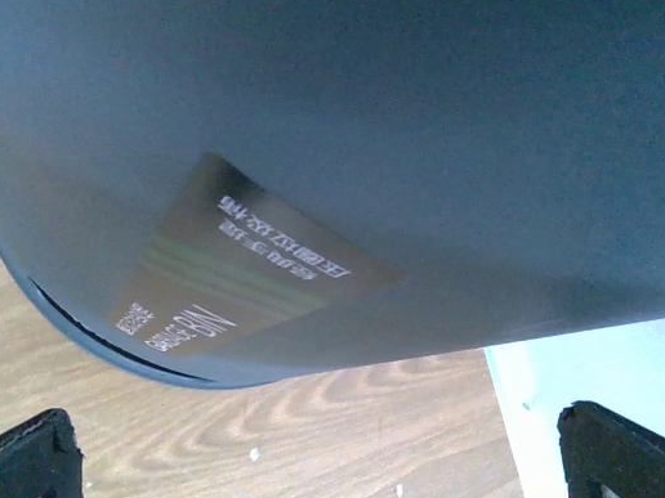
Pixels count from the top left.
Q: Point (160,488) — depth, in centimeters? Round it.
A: 22 centimeters.
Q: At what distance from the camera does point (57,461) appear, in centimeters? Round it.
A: 9 centimeters.
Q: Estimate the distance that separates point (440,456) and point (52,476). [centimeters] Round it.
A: 24 centimeters.
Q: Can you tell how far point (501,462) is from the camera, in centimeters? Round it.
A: 31 centimeters.
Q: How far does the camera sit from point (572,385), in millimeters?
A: 350 millimeters.
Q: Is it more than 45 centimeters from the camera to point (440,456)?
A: No.
